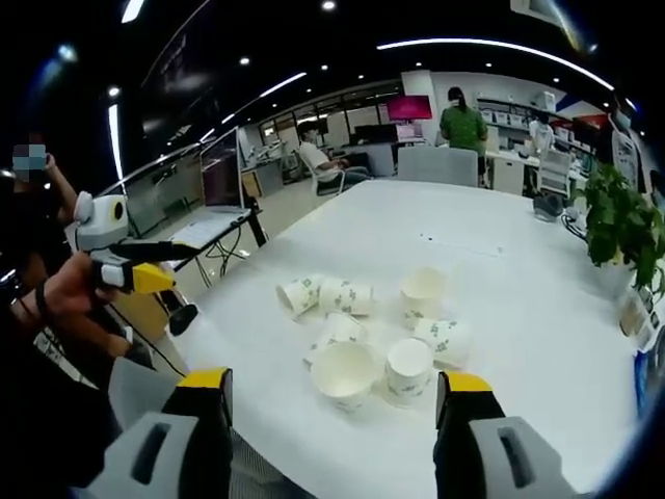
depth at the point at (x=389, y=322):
0.363 meters
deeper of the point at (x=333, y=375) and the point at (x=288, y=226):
the point at (x=288, y=226)
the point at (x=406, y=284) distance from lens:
0.318 meters
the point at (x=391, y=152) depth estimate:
3.682 meters
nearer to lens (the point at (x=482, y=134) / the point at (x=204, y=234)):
the point at (x=204, y=234)
